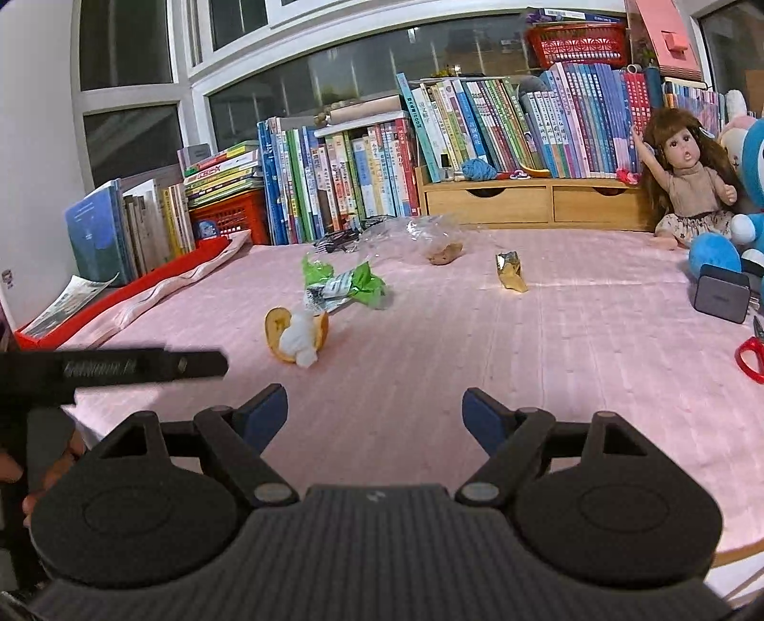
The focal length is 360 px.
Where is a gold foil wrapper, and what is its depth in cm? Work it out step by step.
Position in the image: (507, 262)
Edge pixels: (504, 252), (515, 290)
Span in pixels = √((515 - 504)² + (290 - 252)²) = 40 px
Real span ≈ 4.3 cm
Depth = focal length · real span / span in pixels = 360 · 4.3 / 40 = 38.7 cm
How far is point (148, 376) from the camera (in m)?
0.151
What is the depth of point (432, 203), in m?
0.659
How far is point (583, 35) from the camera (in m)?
0.440
